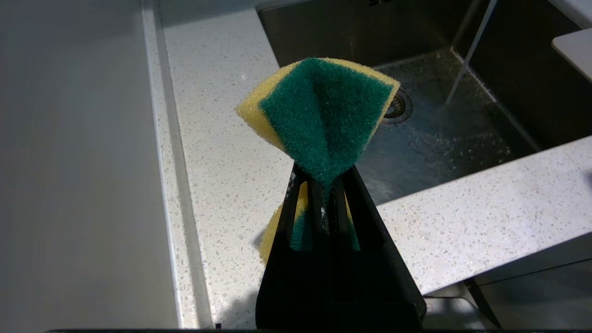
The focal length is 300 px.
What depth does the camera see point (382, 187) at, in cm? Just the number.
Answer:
61.1
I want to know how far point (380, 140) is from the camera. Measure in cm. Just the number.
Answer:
66.0
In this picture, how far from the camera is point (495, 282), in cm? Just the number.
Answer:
89.8
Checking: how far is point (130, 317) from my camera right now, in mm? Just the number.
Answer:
180
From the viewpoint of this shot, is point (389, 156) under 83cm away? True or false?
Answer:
True
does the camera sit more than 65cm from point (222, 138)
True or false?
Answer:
False
